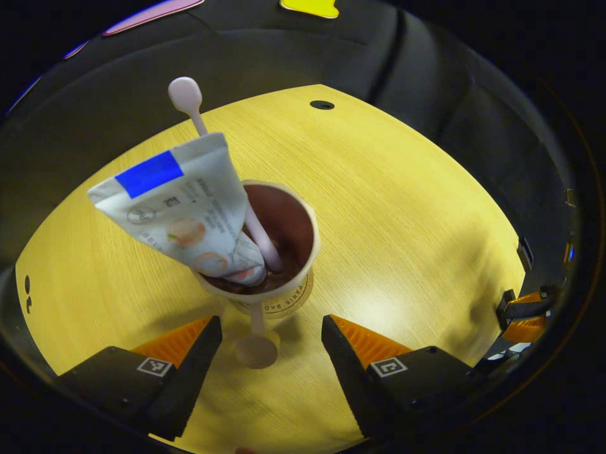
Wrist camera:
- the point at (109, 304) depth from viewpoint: 14 cm.
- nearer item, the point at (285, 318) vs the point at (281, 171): The point at (285, 318).
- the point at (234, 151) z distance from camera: 27 cm.
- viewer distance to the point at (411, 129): 37 cm.
